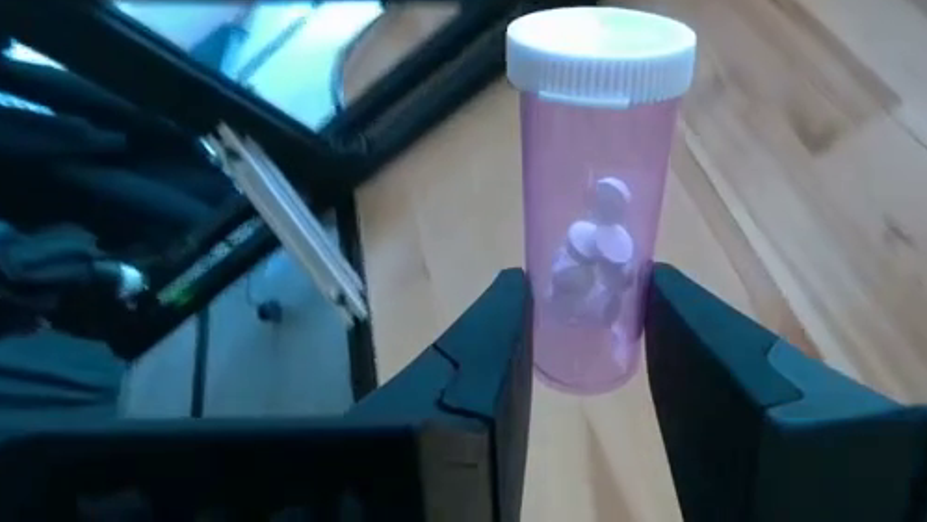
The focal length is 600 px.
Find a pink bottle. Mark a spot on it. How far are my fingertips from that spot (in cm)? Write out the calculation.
Where the fingertips would meet: pixel (590, 290), depth ≈ 10.9 cm
Pink bottle: pixel (599, 58), depth ≈ 7.8 cm
Forward = object depth - fingertip depth = 7.8 - 10.9 = -3.1 cm
Right of the fingertips ≈ -0.2 cm
Down from the fingertips ≈ -3.5 cm
Distance = √(forward² + right² + down²) = √((-3.1)² + (-0.2)² + (-3.5)²) = 4.7 cm
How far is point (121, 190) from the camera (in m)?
1.240
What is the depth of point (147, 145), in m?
1.336
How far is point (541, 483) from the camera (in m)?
0.275
